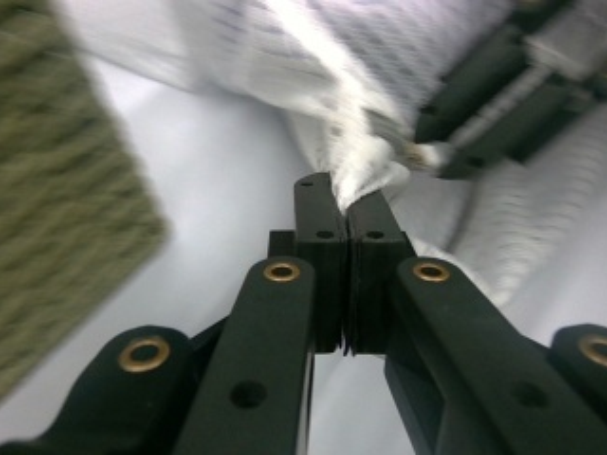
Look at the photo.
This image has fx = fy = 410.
Operator: Which of the two, the surface at <143, 110> or the surface at <241, 338>, is further from the camera?
Robot: The surface at <143, 110>.
Operator: What is the direct line distance between the surface at <526, 18> and the surface at <232, 336> in inches?
Robot: About 4.2 inches.
Operator: The surface at <145, 400> is how far from the camera in inches?
Robot: About 2.1 inches.
Operator: Tell me the distance from the viewpoint to the surface at <526, 18>. (Unit: inches)
Robot: About 4.1 inches.
Operator: Tell me the distance from the camera to the surface at <435, 309>. (Unit: inches)
Robot: About 2.6 inches.
Operator: closest to cam between the surface at <232, 336> and the surface at <560, 38>?
Robot: The surface at <232, 336>.
